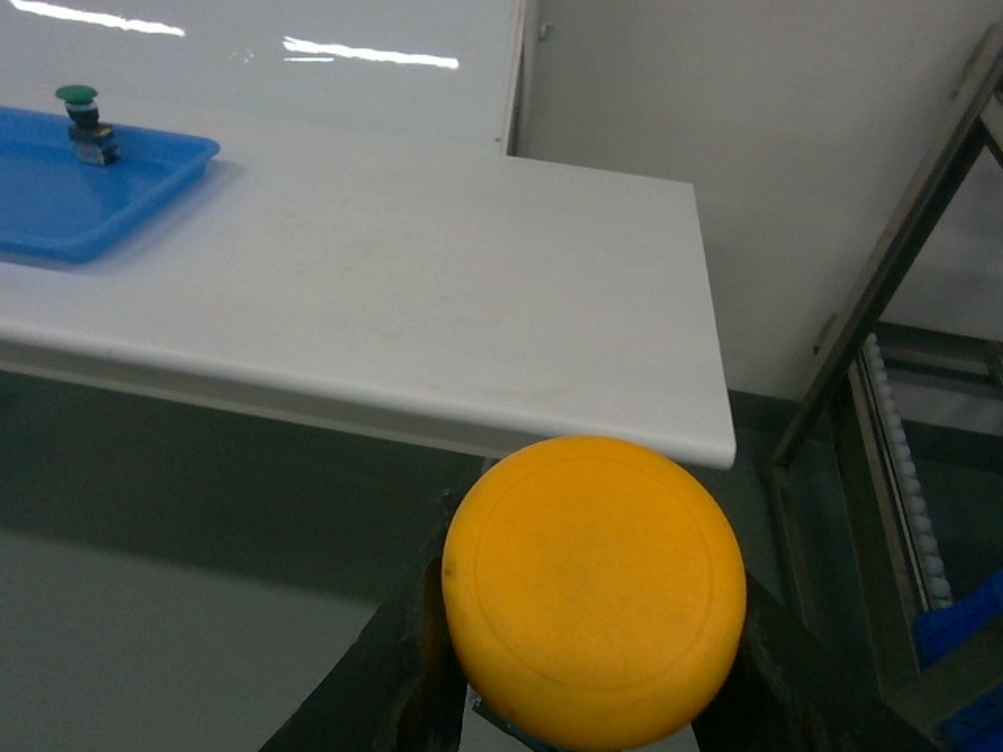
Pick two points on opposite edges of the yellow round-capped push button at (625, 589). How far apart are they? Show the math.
Actual size ≈ 3.5 cm
Endpoints: (447, 609), (743, 576)
Size in pixels = √((743 − 447)² + (609 − 576)²) = 298 px
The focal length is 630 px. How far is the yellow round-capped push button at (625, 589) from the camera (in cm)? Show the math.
Distance = focal length × actual size ÷ size in pixels = 630 × 3.5 ÷ 298 = 7.4 cm
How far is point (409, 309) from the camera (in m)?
0.563
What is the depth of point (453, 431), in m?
0.502
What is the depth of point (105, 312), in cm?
51.4
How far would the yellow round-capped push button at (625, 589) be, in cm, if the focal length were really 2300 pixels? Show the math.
Distance = focal length × actual size ÷ size in pixels = 2300 × 3.5 ÷ 298 = 27.0 cm
